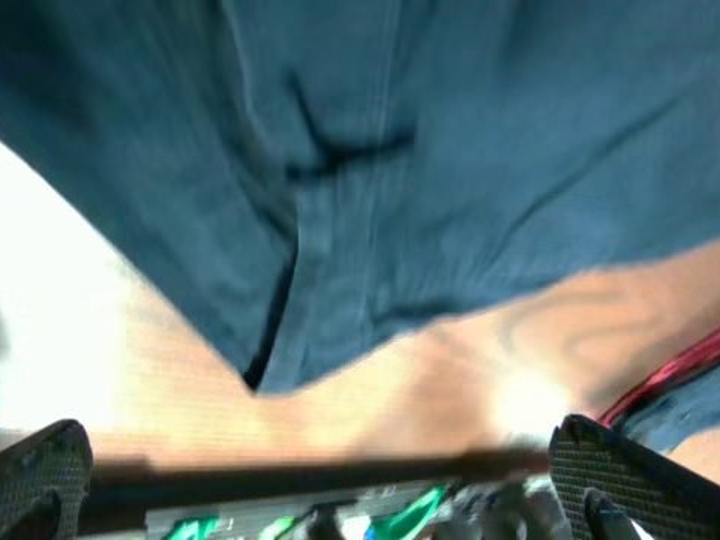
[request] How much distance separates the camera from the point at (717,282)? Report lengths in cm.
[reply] 39.2 centimeters
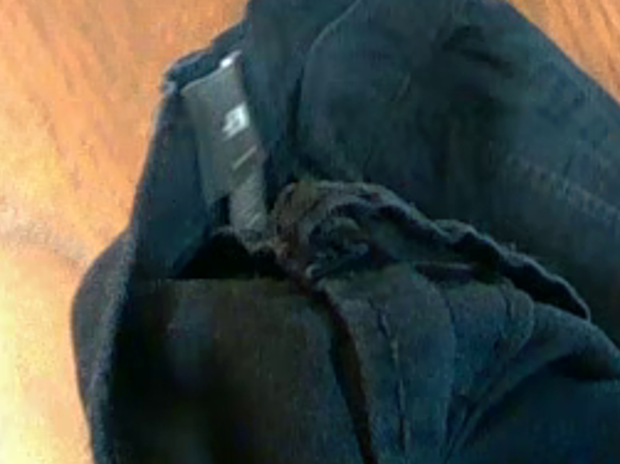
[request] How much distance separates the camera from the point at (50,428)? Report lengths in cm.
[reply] 28.6 centimeters
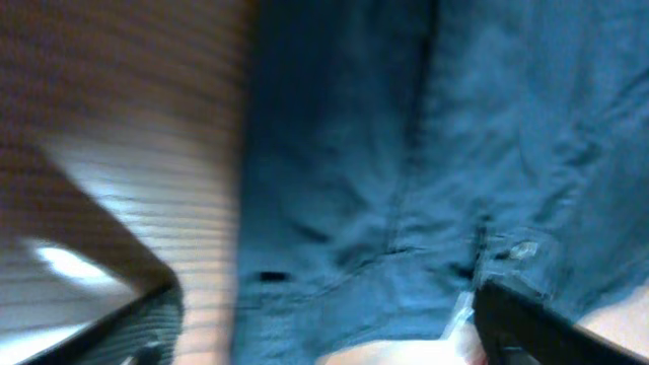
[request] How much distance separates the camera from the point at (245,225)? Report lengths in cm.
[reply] 9.7 centimeters
